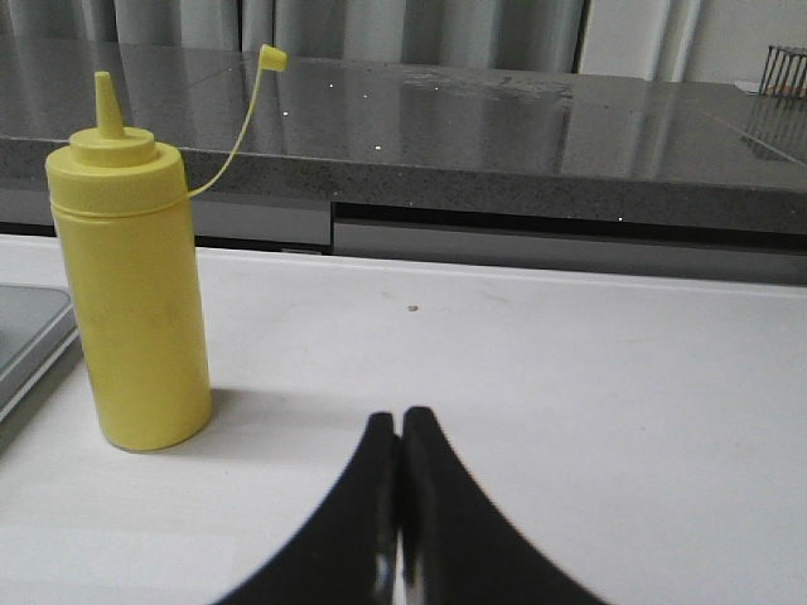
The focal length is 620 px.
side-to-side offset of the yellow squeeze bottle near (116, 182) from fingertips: Left 13.2 cm.
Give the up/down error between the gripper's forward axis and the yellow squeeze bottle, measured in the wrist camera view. Up 1.7 cm.
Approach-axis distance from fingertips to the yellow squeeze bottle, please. 18.1 cm.
